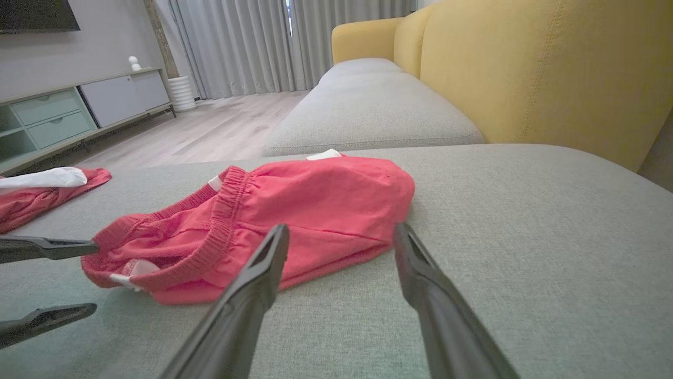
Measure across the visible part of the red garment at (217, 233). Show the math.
Actual span ≈ 26.8 cm
Edge pixels: (83, 257), (410, 201)
Span in the image = sqrt((410 - 83)^2 + (257 - 201)^2) = 332 px
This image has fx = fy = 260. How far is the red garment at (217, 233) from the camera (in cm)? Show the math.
Distance from the camera = focal length * actual span / span in the image = 260 * 26.8 / 332 = 21.0 cm
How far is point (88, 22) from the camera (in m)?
2.128
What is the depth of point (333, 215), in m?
0.206
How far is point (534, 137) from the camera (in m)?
0.524
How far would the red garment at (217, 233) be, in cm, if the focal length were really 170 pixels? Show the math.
Distance from the camera = focal length * actual span / span in the image = 170 * 26.8 / 332 = 13.7 cm
